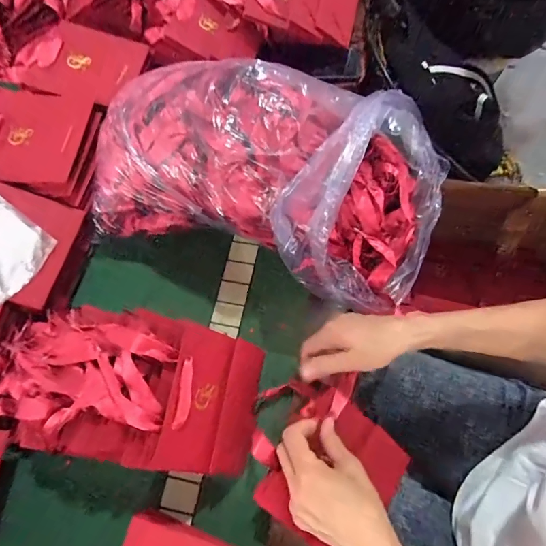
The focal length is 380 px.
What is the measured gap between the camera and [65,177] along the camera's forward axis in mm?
500

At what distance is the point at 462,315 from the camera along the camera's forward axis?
391 millimetres

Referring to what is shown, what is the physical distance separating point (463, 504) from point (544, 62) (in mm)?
1502

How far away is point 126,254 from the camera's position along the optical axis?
565 mm

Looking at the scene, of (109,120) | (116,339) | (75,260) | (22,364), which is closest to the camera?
(116,339)

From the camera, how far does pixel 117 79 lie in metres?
0.59

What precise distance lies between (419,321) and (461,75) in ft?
2.04

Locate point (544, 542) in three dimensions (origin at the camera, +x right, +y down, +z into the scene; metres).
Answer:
(0.216, 0.214, 0.305)

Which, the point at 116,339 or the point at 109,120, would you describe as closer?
the point at 116,339

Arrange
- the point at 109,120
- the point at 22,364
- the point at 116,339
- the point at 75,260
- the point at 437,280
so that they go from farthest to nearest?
1. the point at 437,280
2. the point at 75,260
3. the point at 109,120
4. the point at 22,364
5. the point at 116,339

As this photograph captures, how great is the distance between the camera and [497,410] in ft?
1.68

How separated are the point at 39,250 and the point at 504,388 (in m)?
0.65

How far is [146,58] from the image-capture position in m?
0.61

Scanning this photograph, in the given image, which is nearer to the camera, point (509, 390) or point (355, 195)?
point (355, 195)

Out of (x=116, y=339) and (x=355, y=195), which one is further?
(x=355, y=195)

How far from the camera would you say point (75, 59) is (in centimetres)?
57.5

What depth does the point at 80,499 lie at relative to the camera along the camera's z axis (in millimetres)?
436

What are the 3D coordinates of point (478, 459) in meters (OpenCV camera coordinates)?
(0.266, 0.241, 0.497)

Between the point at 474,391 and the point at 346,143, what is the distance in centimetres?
38.1

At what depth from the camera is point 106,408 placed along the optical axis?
1.188 ft

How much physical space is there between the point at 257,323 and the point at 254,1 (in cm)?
51.9

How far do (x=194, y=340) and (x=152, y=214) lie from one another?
0.20 metres

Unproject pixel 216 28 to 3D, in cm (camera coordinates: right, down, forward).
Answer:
(-9.2, -39.6, 62.4)
